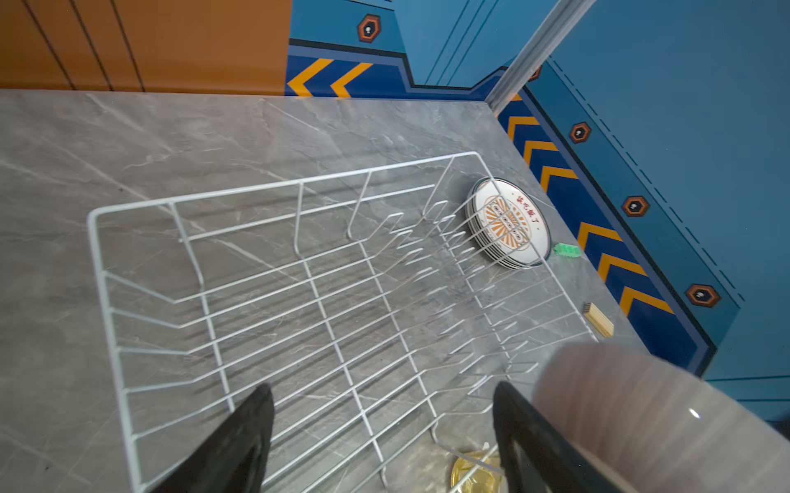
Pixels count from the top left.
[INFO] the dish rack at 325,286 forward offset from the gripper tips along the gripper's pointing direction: 24.2cm
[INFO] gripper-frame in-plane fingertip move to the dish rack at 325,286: 7.6cm to the left and 12.6cm down
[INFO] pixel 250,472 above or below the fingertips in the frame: below
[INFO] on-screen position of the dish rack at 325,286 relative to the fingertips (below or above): above
